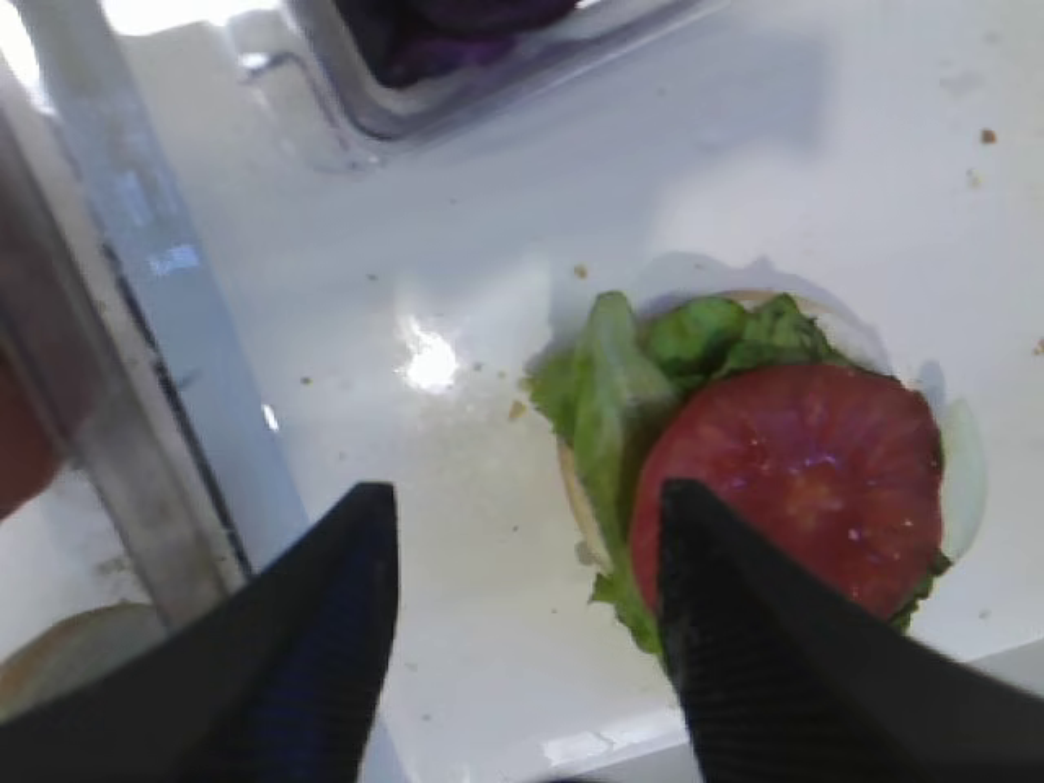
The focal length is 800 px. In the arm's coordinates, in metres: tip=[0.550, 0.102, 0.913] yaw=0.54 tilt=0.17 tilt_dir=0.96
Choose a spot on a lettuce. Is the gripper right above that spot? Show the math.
Lettuce: at (610, 400)
Going straight down, the gripper lands at: (473, 373)
Offset right in the image ≈ 0.026 m
Offset up in the image ≈ 0.002 m
Image right, in the arm's axes = (cos(yaw), sin(yaw)) = (cos(0.54), sin(0.54)) = (0.858, 0.514)
Image up, in the arm's axes = (-sin(yaw), cos(yaw)) = (-0.514, 0.858)
Move = offset right · image right + offset up · image up = 0.026 · (0.858, 0.514) + 0.002 · (-0.514, 0.858) = (0.021, 0.015) m
Goal = tip + move = (0.550, 0.102) + (0.021, 0.015) = (0.571, 0.117) m
Distance to move = √(0.021² + 0.015²) = 0.026 m
Lined up (within 0.02 m)? 0.026 ≥ 0.02, so no
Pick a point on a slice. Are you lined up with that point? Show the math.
Slice: at (790, 483)
Going straight down, the gripper lands at: (473, 373)
Offset right in the image ≈ 0.063 m
Offset up in the image ≈ -0.016 m
Image right, in the arm's axes = (cos(yaw), sin(yaw)) = (cos(0.54), sin(0.54)) = (0.858, 0.514)
Image up, in the arm's axes = (-sin(yaw), cos(yaw)) = (-0.514, 0.858)
Move = offset right · image right + offset up · image up = 0.063 · (0.858, 0.514) + (-0.016) · (-0.514, 0.858) = (0.062, 0.019) m
Goal = tip + move = (0.550, 0.102) + (0.062, 0.019) = (0.612, 0.121) m
Distance to move = √(0.062² + 0.019²) = 0.065 m
Lined up (within 0.02 m)? 0.065 ≥ 0.02, so no
